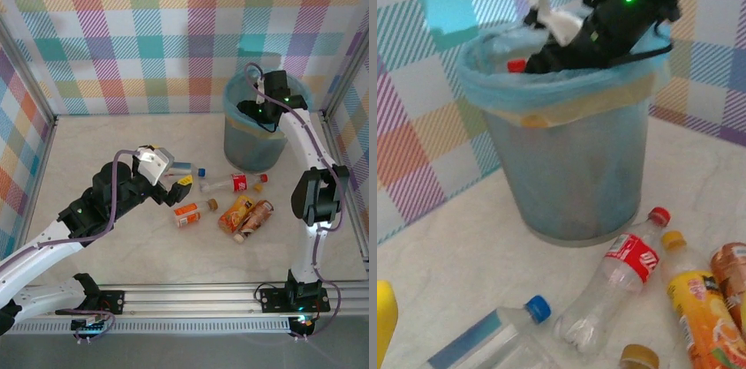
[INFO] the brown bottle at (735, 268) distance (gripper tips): 15.2 in
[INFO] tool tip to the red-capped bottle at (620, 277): 14.1 in
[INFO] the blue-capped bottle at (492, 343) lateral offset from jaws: left: 3.3 in
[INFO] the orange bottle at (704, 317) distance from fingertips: 13.3 in
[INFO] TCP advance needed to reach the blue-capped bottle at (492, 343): 7.6 in
